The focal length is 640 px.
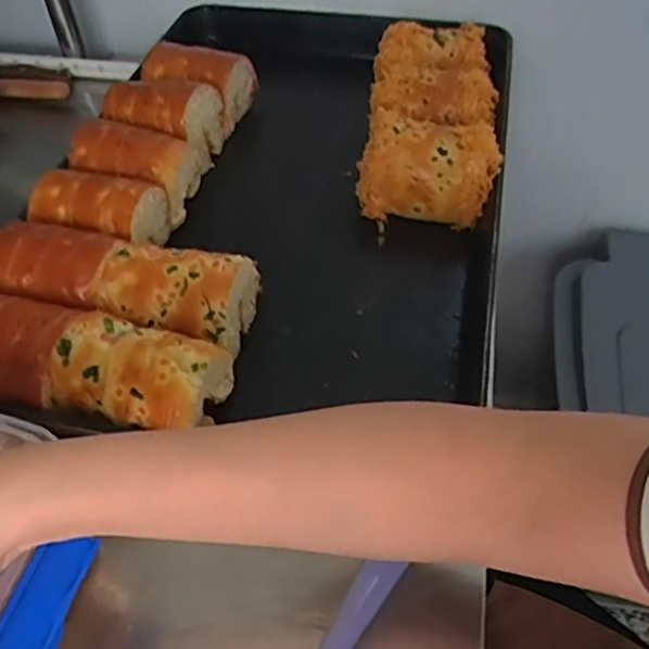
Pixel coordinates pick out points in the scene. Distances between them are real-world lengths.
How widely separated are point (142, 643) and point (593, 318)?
0.688 meters

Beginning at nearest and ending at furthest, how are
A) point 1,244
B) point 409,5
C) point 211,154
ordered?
point 1,244 < point 211,154 < point 409,5

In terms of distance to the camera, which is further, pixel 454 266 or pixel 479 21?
pixel 479 21

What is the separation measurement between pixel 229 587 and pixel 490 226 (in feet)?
1.195

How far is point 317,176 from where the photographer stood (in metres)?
0.666

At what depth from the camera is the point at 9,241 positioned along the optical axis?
19.35 inches

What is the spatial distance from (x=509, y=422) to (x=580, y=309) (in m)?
0.620

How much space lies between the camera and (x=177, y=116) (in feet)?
2.049

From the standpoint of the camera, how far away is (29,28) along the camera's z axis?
3.145 ft

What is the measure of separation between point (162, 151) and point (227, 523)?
0.406m

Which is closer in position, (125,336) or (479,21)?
(125,336)

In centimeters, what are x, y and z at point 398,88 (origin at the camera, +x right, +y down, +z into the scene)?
(7.6, -24.1, 65.7)

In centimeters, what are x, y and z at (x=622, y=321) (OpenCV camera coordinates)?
(39.1, -0.4, 84.3)

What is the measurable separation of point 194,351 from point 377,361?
15.4cm

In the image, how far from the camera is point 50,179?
1.819 feet

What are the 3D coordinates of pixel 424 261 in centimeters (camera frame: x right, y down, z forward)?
(9.1, -5.8, 58.4)

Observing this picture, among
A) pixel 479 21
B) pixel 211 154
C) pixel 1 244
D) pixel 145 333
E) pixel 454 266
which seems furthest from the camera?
pixel 479 21

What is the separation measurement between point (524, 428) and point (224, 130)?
53.1cm

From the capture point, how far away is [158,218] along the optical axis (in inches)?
22.61

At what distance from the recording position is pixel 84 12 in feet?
3.051

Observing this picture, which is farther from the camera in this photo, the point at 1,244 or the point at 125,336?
the point at 1,244

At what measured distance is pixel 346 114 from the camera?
798 millimetres

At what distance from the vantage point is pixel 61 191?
0.541 m
